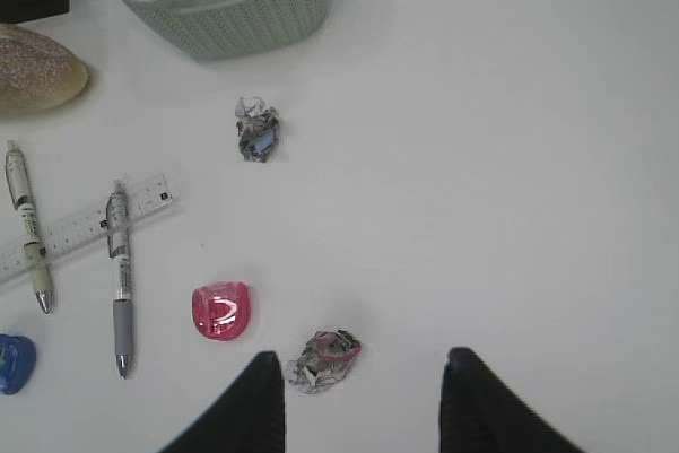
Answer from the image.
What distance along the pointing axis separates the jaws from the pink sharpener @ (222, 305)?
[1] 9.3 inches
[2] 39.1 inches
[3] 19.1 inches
1
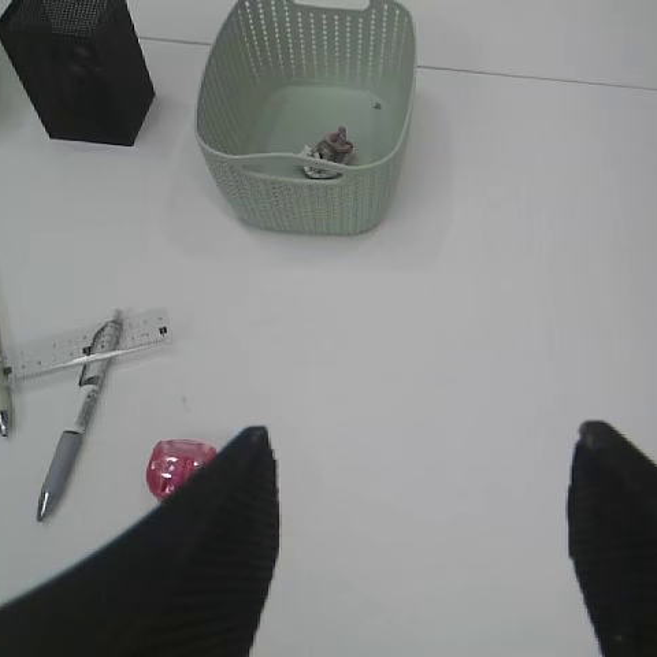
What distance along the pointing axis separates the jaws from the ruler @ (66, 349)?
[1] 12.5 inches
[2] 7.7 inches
1
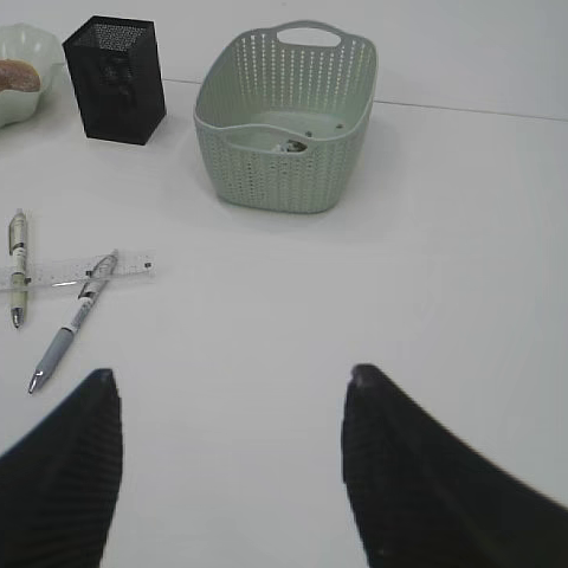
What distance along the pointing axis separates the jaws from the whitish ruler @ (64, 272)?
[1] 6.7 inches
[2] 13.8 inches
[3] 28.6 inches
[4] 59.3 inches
2
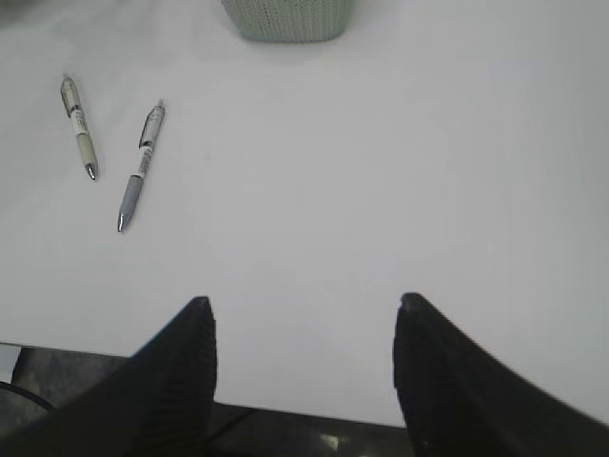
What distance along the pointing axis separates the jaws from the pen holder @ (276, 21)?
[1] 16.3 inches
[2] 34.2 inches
1
